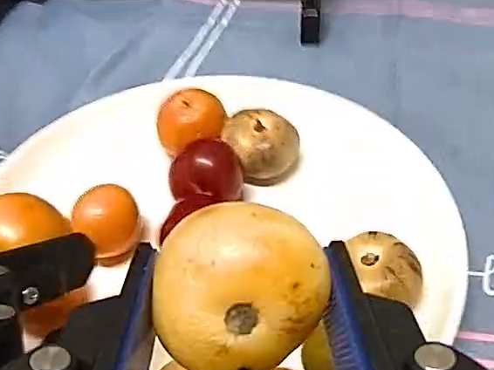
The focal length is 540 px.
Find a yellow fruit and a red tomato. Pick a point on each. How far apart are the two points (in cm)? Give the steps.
Yellow fruit: pixel (239, 294), depth ≈ 9.8 cm
Red tomato: pixel (205, 168), depth ≈ 27.3 cm
Offset in the image plane ≈ 2.1 cm
Depth offset = 27.3 - 9.8 = 17.5 cm
Distance = √(offset in the image plane² + depth offset²) = √(2.1² + 17.5²) = 17.6 cm
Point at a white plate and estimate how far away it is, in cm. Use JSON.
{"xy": [360, 176], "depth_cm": 29.7}
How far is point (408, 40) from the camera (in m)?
0.431
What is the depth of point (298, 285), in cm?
10.1
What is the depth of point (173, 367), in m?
0.193
